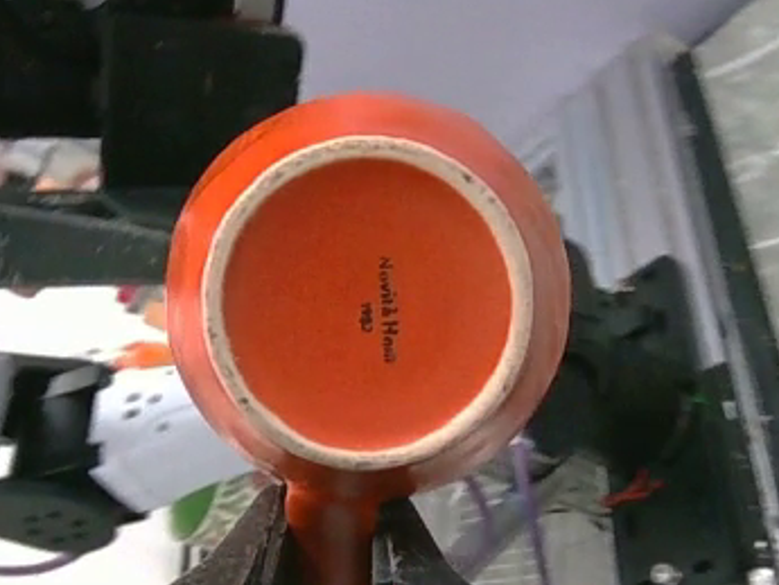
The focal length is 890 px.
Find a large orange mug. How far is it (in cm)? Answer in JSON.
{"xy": [369, 294], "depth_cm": 10.1}
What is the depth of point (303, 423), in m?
0.101
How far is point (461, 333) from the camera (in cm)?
10.2
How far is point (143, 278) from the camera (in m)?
0.194
